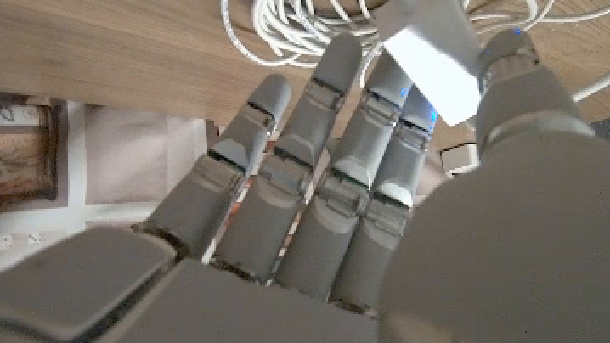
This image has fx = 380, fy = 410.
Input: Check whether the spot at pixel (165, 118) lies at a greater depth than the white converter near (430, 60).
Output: Yes
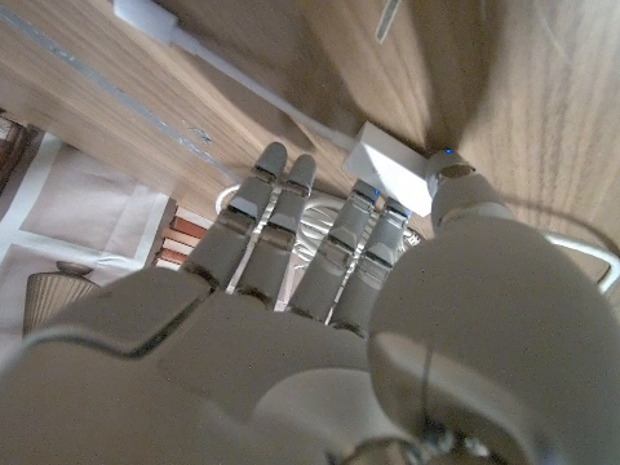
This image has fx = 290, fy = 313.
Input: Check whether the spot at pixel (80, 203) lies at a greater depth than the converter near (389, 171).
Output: Yes
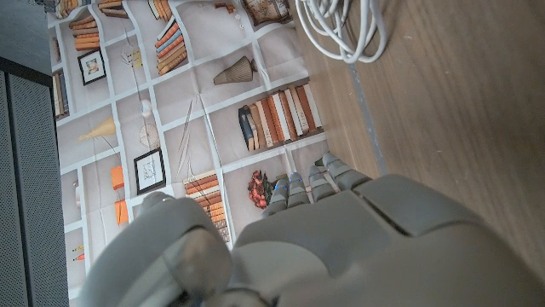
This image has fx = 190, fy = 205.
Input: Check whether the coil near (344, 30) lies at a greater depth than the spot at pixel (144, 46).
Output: No
